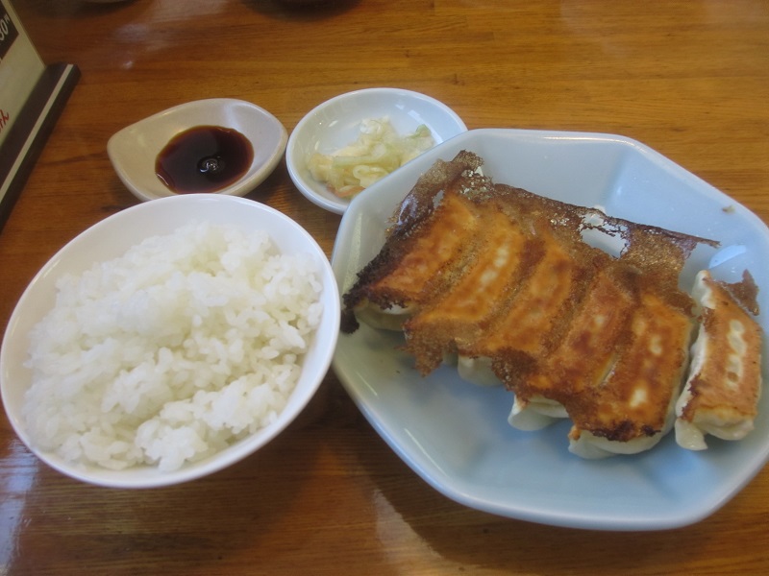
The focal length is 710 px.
lens-to-point column 396, row 487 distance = 27.4cm
straight-line distance the steamed white rice near column 171, row 349 to the small white dish near column 189, row 115 = 18.8cm
the pickled cabbage vs the pan-fried gyoza closest = the pan-fried gyoza
the dark soy sauce observed depth = 38.4cm
the pickled cabbage near column 368, row 156–the pan-fried gyoza near column 556, row 313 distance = 14.4cm
